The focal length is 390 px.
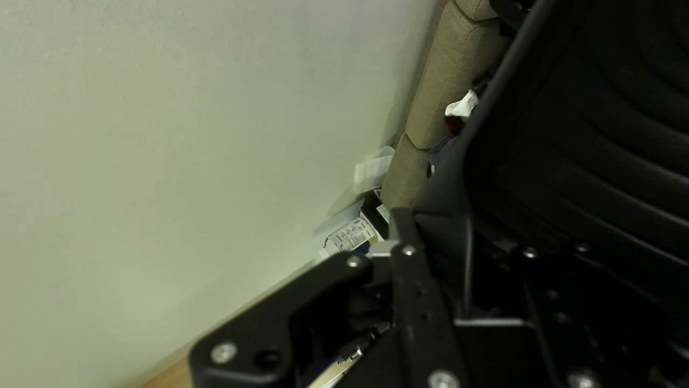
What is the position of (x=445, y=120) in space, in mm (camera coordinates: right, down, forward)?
(315, -238, 1266)

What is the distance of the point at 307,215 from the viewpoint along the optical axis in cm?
188.6

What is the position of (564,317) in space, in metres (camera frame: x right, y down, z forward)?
(0.049, 0.027, 0.088)

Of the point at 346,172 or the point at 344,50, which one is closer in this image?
the point at 344,50

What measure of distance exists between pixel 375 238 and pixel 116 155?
5.327 ft

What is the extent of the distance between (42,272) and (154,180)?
0.350 m

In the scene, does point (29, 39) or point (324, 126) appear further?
point (324, 126)

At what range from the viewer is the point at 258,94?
3.313 ft

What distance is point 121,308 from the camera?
131.7 cm

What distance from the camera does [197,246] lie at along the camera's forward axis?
1347 mm

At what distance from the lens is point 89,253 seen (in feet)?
3.390

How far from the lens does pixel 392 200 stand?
2012 mm

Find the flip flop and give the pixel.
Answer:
(581, 129)

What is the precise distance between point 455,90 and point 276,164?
0.604 m

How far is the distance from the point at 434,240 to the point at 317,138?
4.032ft

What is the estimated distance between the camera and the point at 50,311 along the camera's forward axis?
1098mm

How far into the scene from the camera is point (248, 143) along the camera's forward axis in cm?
112.7
